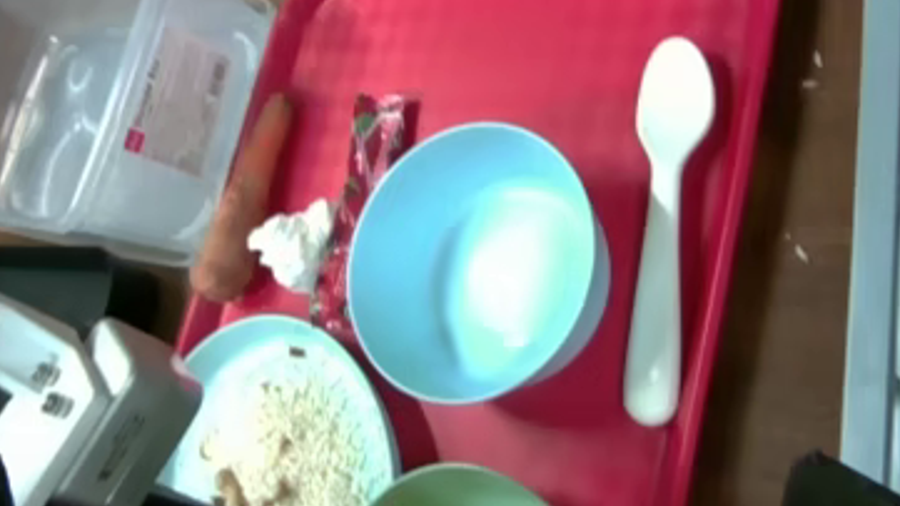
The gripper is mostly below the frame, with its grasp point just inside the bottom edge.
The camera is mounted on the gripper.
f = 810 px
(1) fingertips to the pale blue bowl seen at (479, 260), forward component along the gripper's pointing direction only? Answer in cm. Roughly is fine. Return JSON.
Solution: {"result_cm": 26}
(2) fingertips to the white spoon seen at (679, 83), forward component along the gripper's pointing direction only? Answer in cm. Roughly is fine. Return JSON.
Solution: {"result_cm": 25}
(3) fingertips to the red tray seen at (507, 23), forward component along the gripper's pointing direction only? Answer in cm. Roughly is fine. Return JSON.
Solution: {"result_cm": 34}
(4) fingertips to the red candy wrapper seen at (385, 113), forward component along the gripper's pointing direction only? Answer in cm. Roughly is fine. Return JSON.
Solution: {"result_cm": 34}
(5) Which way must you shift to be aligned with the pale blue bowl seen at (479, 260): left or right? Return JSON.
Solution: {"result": "right"}
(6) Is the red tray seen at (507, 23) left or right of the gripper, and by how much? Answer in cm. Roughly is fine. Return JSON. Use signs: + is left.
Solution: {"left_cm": -5}
